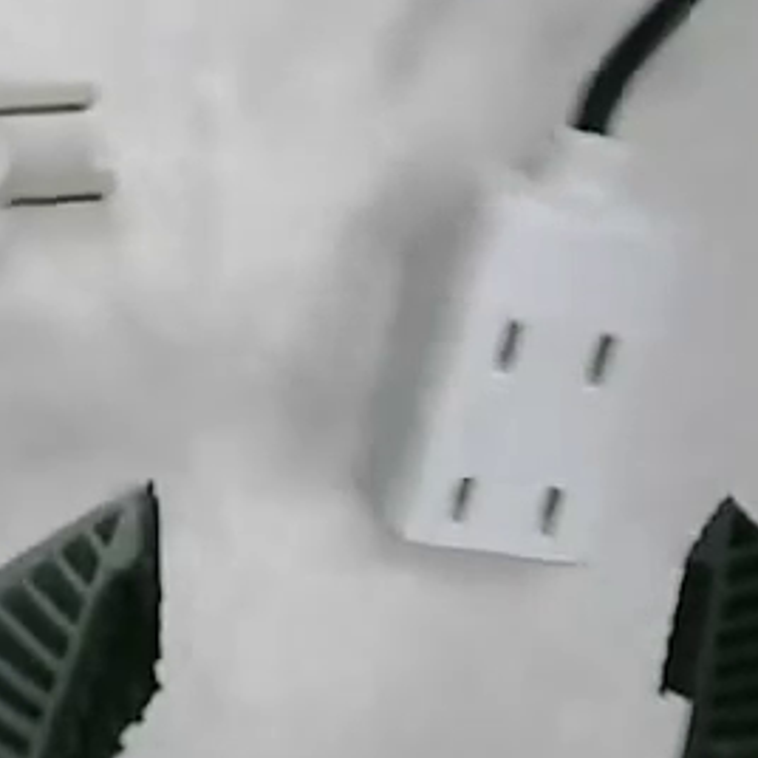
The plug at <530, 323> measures 34 mm across.
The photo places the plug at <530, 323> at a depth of 167 mm.
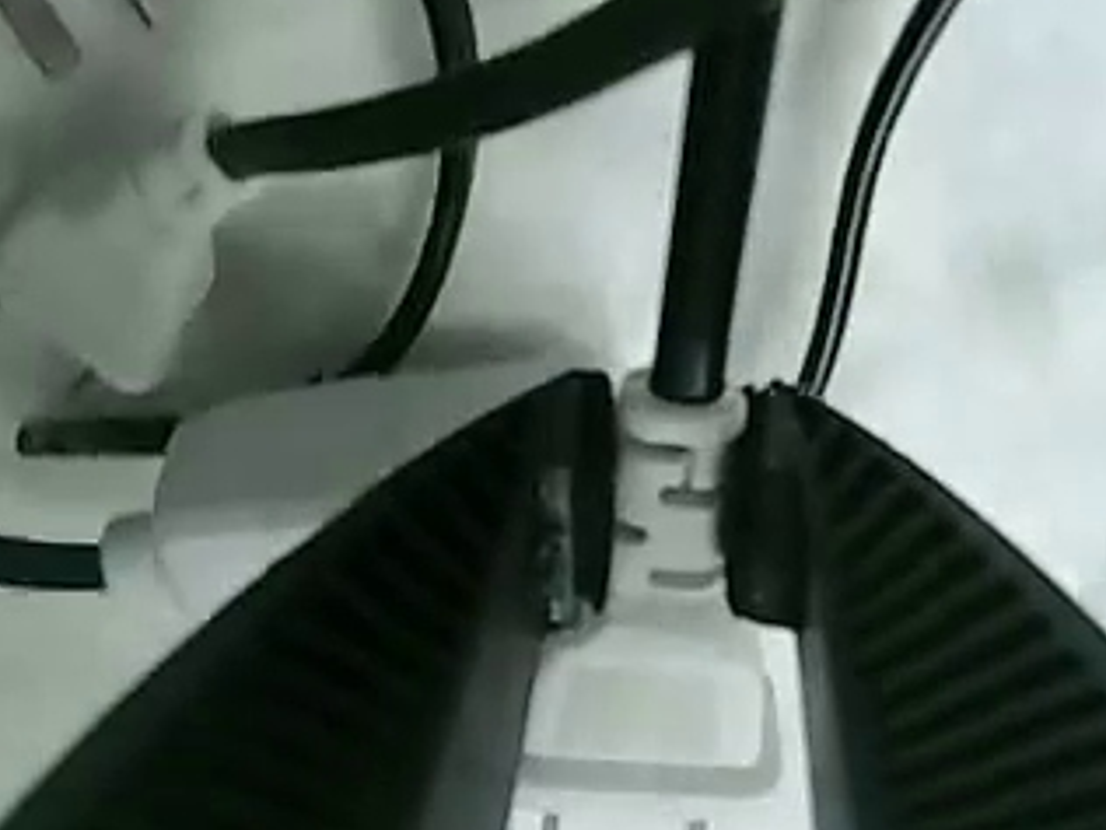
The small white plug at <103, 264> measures 20 mm across.
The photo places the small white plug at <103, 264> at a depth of 168 mm.
